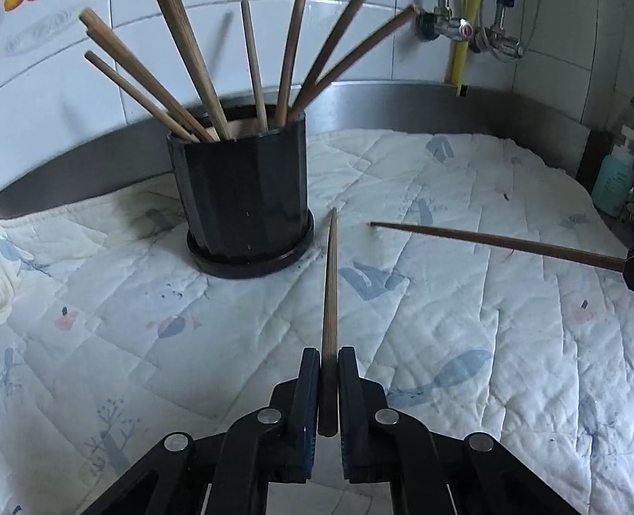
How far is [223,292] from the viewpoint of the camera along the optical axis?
223 millimetres

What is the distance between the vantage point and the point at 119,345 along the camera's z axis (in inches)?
7.22

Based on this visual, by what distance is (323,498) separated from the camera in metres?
0.115

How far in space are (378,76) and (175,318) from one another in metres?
0.369

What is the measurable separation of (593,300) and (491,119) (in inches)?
15.21

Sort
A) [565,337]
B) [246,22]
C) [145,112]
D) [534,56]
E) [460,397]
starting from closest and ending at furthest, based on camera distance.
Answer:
1. [460,397]
2. [565,337]
3. [246,22]
4. [145,112]
5. [534,56]

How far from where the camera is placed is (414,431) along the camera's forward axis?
0.069 m

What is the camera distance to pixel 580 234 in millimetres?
277

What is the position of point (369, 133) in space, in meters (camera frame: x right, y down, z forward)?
(0.063, -0.155, 0.356)

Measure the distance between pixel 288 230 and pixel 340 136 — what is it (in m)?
0.173

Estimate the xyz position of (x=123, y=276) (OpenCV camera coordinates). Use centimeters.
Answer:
(-17.5, 1.4, 23.8)

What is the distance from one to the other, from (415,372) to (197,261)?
0.185 m

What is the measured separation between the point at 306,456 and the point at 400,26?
0.192m

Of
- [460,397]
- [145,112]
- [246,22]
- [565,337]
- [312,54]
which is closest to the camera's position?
[460,397]

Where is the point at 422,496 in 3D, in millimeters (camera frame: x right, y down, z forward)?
(22, 51, 48)

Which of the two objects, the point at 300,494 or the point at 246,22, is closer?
the point at 300,494

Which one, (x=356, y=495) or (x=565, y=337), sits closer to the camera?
(x=356, y=495)

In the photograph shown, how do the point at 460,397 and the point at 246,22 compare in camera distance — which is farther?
the point at 246,22

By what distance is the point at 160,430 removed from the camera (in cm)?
14.0

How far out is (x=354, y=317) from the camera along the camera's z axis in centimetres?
20.3

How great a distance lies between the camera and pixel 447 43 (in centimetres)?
35.2

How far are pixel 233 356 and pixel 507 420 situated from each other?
174 millimetres

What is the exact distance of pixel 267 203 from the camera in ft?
0.682
